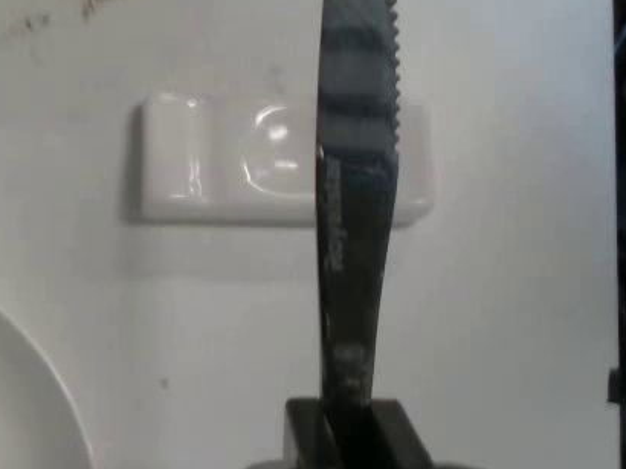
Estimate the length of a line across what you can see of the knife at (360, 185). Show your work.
Physical span ~ 1.4 cm
Edges: (316, 184), (396, 186)
Span in the image = sqrt((396 - 316)**2 + (186 - 184)**2) = 80 px
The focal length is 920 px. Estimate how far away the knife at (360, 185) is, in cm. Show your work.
Depth = focal length * physical span / span in the image = 920 * 1.4 / 80 = 16.1 cm
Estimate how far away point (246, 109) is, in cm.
32.1
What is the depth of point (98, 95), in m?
0.335
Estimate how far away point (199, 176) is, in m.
0.316
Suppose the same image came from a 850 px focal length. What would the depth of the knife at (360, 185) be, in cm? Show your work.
Depth = focal length * physical span / span in the image = 850 * 1.4 / 80 = 14.9 cm
